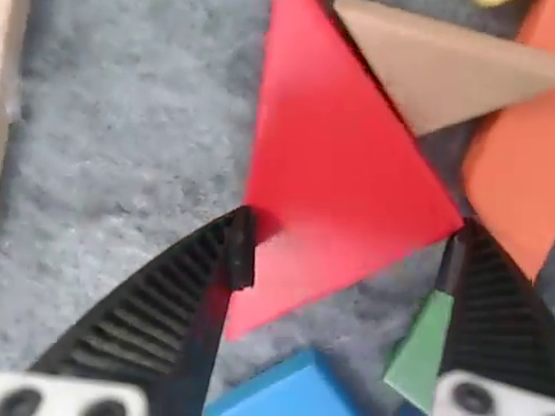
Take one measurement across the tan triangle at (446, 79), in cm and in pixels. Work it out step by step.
True span ~ 2.4 cm
Endpoints: (432, 132), (461, 26)
Apparent span = sqrt((461 - 432)**2 + (132 - 26)**2) = 110 px
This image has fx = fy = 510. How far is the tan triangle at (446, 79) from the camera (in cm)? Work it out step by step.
Depth = focal length * true span / apparent span = 510 * 2.4 / 110 = 11.1 cm
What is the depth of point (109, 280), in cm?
13.8
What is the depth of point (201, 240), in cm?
10.9
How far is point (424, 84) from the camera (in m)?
0.11
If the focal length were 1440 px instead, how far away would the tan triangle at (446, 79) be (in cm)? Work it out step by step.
Depth = focal length * true span / apparent span = 1440 * 2.4 / 110 = 31.4 cm
